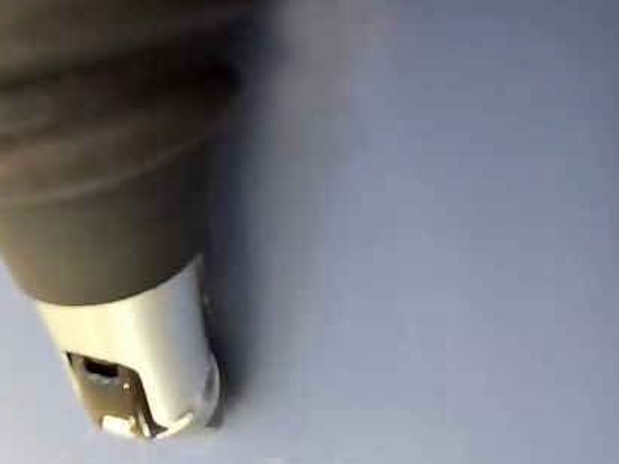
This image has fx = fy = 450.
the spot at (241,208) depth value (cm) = 8
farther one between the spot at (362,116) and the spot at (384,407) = spot at (384,407)
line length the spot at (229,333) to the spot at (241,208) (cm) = 3
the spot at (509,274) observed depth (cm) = 8
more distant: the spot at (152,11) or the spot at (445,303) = spot at (445,303)
